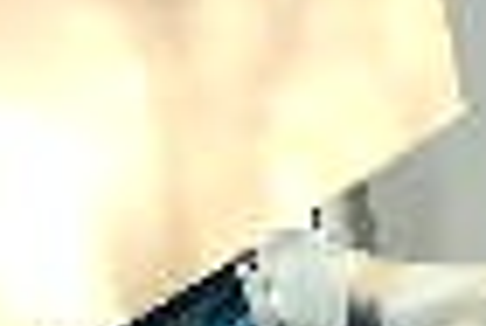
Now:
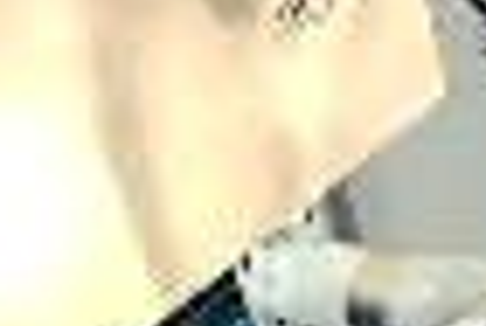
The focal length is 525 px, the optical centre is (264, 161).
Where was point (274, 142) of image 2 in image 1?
[281, 146]
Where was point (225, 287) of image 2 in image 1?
[227, 279]
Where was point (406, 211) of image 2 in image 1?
[426, 239]
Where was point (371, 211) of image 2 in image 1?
[392, 237]
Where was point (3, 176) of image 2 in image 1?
[17, 152]
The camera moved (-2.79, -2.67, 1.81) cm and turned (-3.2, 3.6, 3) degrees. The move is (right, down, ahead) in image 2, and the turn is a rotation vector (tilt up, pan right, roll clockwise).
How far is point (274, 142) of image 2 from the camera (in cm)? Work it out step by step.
Match in image 1: (281, 146)
Lens distortion: small
Without the rotation = (281, 146) rotated by (3.2, -3.6, -3) degrees = (246, 117)
Shift in x = 246 − 274 = -28 px
Pixels from centre = 246 − 264 = -18 px
Depth = (focal length × move right − pixels from centre × move ahead) / shift = (525 × (-2.79) − (-18) × 1.81) / (-28) = (-1464.75 − (-32.58)) / (-28) = -1432.17 / (-28) = 51.1 cm
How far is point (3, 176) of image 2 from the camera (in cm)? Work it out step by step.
Match in image 1: (17, 152)
Lens distortion: too large to triangulate
Depth by eye ≈ 33.4 cm
